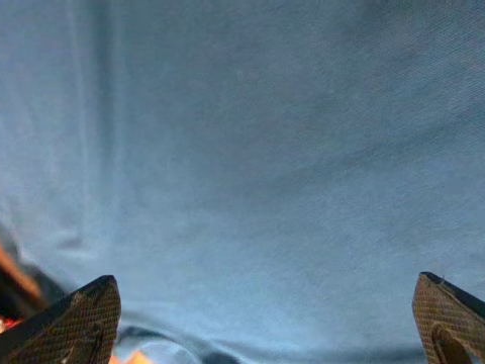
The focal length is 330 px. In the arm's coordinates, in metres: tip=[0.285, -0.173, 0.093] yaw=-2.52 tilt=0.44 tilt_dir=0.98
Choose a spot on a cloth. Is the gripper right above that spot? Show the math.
Cloth: at (277, 151)
Spot straight below the gripper: (344, 149)
Error right in the picture ≈ -0.039 m
Error up in the picture ≈ -0.011 m
Picture right, in the arm's axes = (cos(yaw), sin(yaw)) = (cos(-2.52), sin(-2.52)) = (-0.813, -0.582)
Picture up, in the arm's axes = (-sin(yaw), cos(yaw)) = (0.582, -0.813)
Move = error right * picture right + error up * picture up = -0.039 * (-0.813, -0.582) + (-0.011) * (0.582, -0.813) = (0.025, 0.032) m
Goal = tip + move = (0.285, -0.173) + (0.025, 0.032) = (0.310, -0.141) m
Distance to move = sqrt(0.025^2 + 0.032^2) = 0.041 m
Lined up (within 0.02 m)? 0.041 >= 0.02, so no
